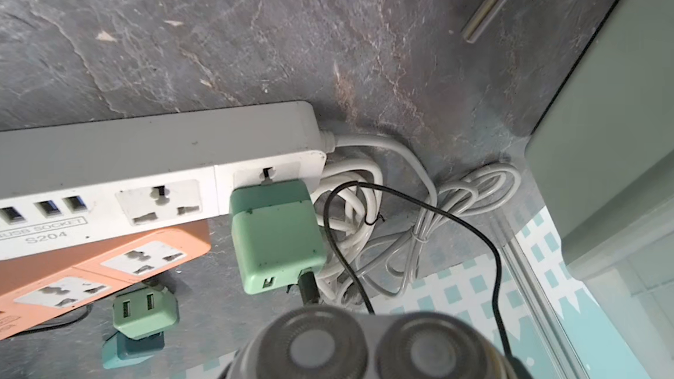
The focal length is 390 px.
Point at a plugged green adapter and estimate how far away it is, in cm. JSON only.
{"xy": [277, 234], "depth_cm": 19.4}
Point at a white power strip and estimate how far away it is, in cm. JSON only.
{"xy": [28, 190], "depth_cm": 15.3}
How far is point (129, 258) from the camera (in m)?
0.220
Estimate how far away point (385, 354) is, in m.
0.066
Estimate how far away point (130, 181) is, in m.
0.168
